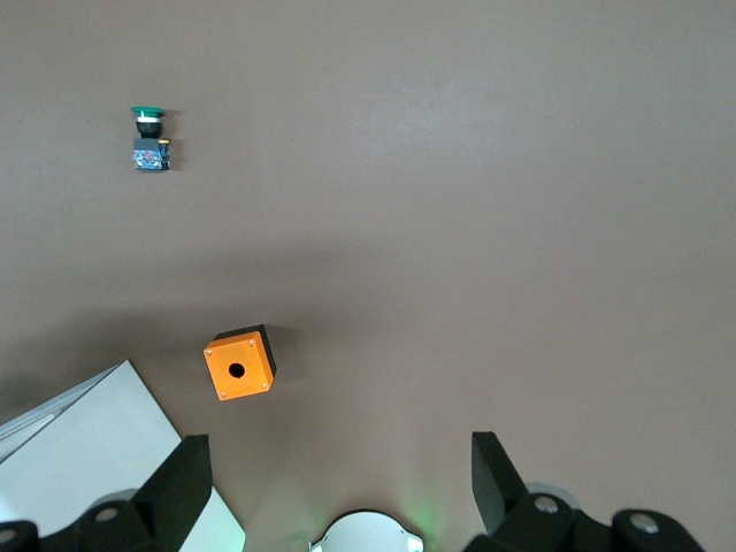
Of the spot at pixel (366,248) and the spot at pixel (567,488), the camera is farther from the spot at pixel (567,488).
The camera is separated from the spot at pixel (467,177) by 61.5 cm.
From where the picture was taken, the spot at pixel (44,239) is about 61.9 cm away.
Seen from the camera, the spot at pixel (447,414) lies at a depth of 69.9 cm.
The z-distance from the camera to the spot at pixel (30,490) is 42.3 cm.
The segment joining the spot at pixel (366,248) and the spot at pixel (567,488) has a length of 52.5 cm.
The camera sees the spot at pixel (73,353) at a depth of 65.8 cm.
